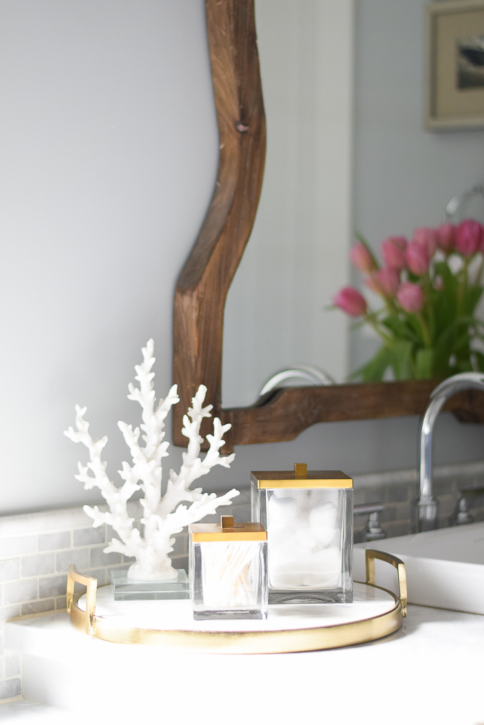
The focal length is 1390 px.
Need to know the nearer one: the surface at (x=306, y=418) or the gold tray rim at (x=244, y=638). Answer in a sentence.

The nearer to the camera, of the surface at (x=306, y=418) and the gold tray rim at (x=244, y=638), is the gold tray rim at (x=244, y=638).

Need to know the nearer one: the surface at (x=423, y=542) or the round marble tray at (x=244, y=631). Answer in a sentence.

The nearer to the camera, of the surface at (x=423, y=542) and the round marble tray at (x=244, y=631), is the round marble tray at (x=244, y=631).

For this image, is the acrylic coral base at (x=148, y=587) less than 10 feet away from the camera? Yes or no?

yes

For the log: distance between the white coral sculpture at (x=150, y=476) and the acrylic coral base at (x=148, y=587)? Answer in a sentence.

From the white coral sculpture at (x=150, y=476) to the acrylic coral base at (x=148, y=587) it is 0.4 feet.

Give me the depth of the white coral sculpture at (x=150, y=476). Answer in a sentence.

Along the camera's viewing axis, the white coral sculpture at (x=150, y=476) is 5.2 feet out.

